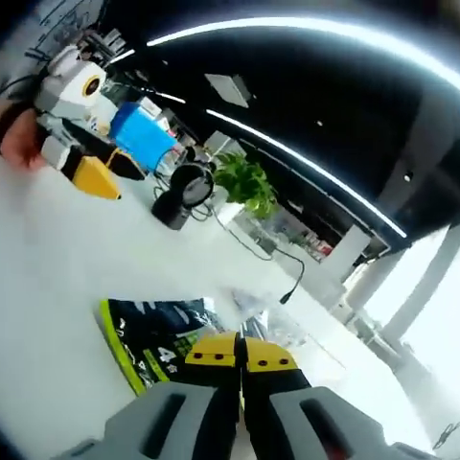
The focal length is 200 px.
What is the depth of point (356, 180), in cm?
330.8
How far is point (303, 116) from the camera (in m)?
2.874
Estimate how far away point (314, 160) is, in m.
3.832
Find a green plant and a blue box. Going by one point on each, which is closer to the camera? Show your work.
Green plant: at (248, 188), depth ≈ 84.4 cm
Blue box: at (143, 136), depth ≈ 52.3 cm
Comparison: 52.3 < 84.4
Closer: blue box
